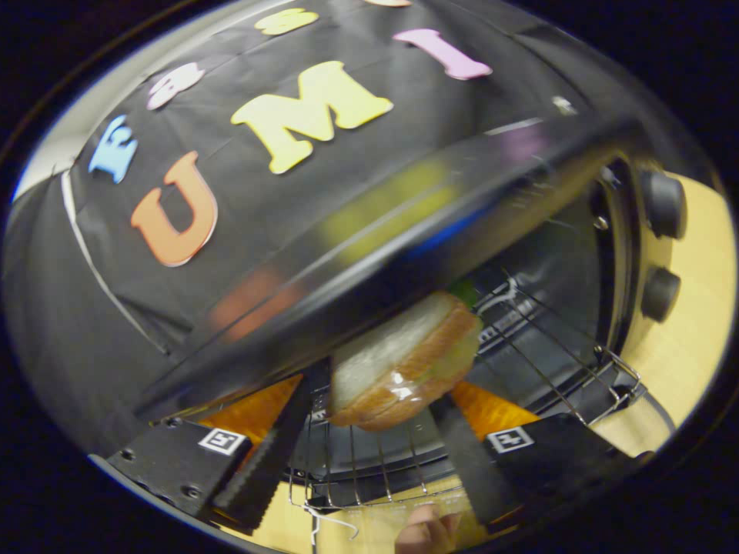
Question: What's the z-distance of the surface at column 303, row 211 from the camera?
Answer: 21.7 in.

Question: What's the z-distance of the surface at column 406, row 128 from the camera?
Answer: 19.1 in.

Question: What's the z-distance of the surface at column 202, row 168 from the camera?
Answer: 19.6 in.

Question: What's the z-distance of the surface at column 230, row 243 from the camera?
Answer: 22.0 in.

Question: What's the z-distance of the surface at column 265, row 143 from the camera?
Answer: 19.6 in.

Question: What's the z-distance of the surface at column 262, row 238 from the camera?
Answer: 22.2 in.

